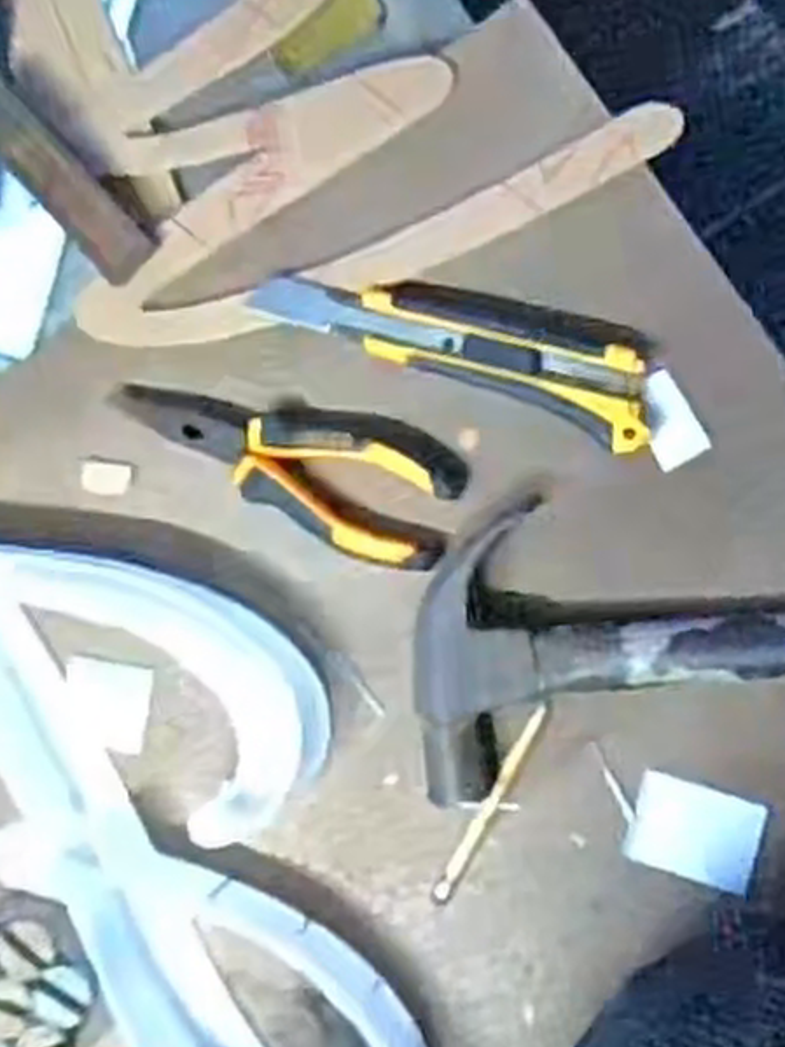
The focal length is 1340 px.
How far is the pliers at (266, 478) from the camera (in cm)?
59.3
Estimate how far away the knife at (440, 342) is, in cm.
58.2
